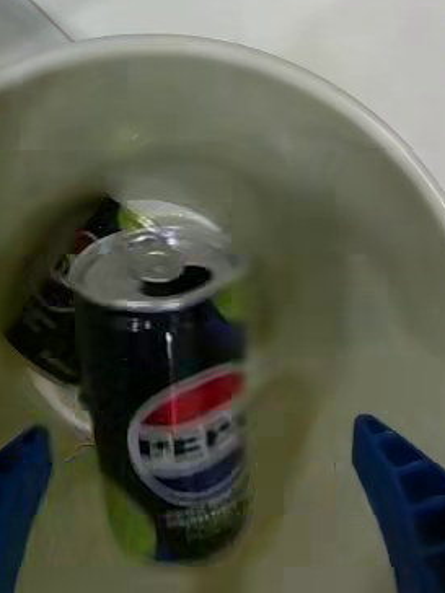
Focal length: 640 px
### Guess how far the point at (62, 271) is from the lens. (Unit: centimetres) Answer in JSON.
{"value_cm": 35.8}

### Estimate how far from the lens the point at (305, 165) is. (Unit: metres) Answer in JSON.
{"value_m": 0.239}

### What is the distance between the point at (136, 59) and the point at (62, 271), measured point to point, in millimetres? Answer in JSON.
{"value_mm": 194}

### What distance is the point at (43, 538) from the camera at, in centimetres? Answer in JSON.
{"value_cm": 26.2}

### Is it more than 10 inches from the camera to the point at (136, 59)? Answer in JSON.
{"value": false}

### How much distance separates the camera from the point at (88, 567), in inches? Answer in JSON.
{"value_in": 10.1}

